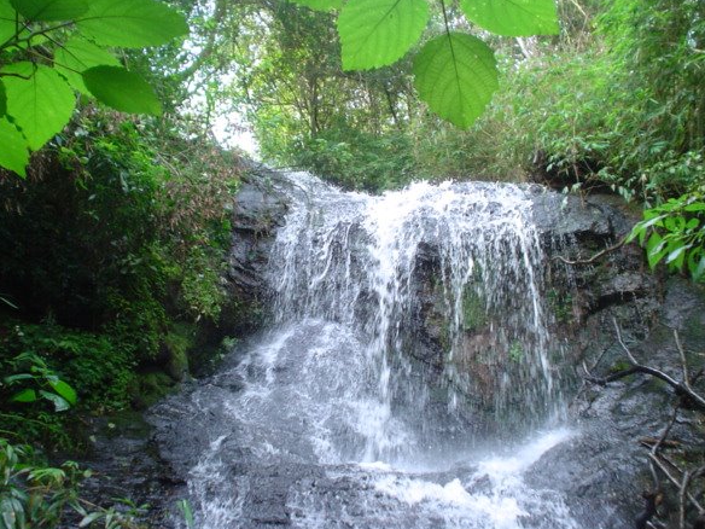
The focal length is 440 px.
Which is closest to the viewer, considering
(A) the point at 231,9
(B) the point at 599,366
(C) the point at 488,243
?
(B) the point at 599,366

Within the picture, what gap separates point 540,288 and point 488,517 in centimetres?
331

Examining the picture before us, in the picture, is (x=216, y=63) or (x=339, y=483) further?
(x=216, y=63)

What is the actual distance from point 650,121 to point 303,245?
4840mm

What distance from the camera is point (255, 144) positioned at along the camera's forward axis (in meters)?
9.63

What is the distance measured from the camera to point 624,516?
10.1 feet

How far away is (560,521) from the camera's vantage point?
3119mm

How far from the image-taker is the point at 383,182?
382 inches

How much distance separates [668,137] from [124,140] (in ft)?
19.2

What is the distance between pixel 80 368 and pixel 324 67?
7.95 m

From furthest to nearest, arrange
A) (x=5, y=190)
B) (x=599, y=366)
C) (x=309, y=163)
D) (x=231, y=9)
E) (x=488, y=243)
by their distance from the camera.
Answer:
1. (x=309, y=163)
2. (x=231, y=9)
3. (x=488, y=243)
4. (x=599, y=366)
5. (x=5, y=190)

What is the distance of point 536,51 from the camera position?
305 inches

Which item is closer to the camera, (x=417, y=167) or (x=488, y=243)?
(x=488, y=243)

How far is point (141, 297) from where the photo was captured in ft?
16.4

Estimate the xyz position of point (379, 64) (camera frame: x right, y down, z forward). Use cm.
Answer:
(3, -25, 55)

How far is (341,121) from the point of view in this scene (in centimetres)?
1095

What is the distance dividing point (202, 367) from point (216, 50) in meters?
4.67

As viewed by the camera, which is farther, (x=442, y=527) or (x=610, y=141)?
(x=610, y=141)

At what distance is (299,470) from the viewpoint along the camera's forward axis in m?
3.65

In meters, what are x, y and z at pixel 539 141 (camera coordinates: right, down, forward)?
(2.77, -1.82, 6.63)

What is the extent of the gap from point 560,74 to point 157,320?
22.2ft

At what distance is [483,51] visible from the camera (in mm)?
535

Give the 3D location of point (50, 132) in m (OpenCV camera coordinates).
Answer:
(-0.38, -0.17, 0.54)
